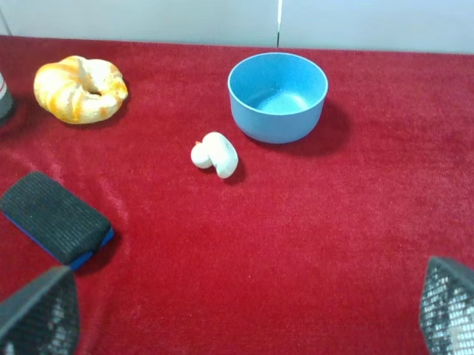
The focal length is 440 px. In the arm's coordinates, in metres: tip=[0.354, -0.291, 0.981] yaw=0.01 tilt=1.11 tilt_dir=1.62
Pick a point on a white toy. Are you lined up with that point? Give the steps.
White toy: at (216, 151)
Going straight down, the gripper lands: below the image
Offset right in the image ≈ -0.042 m
Offset up in the image ≈ 0.279 m
Image right, in the arm's axes = (cos(yaw), sin(yaw)) = (cos(0.01), sin(0.01)) = (1.000, 0.010)
Image up, in the arm's axes = (-sin(yaw), cos(yaw)) = (-0.010, 1.000)
Move = offset right · image right + offset up · image up = -0.042 · (1.000, 0.010) + 0.279 · (-0.010, 1.000) = (-0.045, 0.279) m
Goal = tip + move = (0.354, -0.291) + (-0.045, 0.279) = (0.309, -0.012) m
Length of the move = √((-0.045)² + 0.279²) = 0.283 m
Lined up (within 0.02 m)? 0.283 ≥ 0.02, so no
